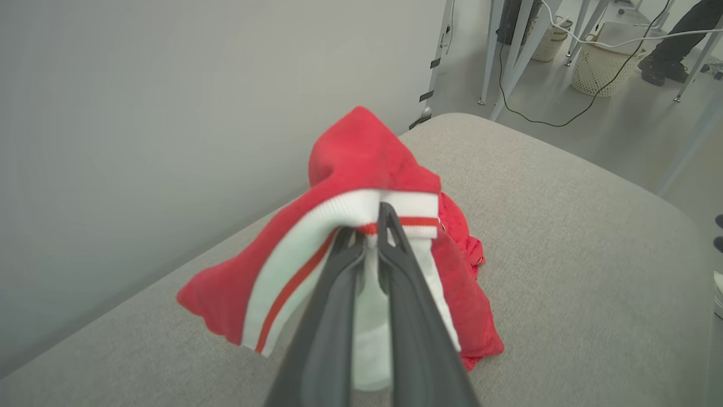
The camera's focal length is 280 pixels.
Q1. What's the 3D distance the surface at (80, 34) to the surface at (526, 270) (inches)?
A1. 22.5 in

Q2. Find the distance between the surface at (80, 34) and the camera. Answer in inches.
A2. 11.1 in

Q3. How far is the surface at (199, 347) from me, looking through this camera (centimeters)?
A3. 24.1 cm

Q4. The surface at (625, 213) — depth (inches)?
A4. 16.6 in

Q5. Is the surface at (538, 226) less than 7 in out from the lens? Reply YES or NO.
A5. NO

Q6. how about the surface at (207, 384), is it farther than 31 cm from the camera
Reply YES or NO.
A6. NO

